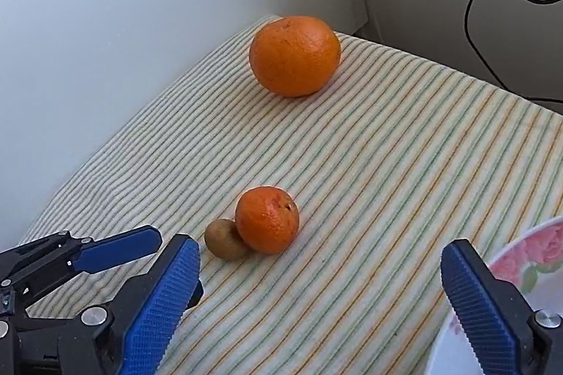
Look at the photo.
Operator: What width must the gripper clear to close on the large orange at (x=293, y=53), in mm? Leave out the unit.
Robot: 70
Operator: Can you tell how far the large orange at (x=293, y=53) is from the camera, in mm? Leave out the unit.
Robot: 261
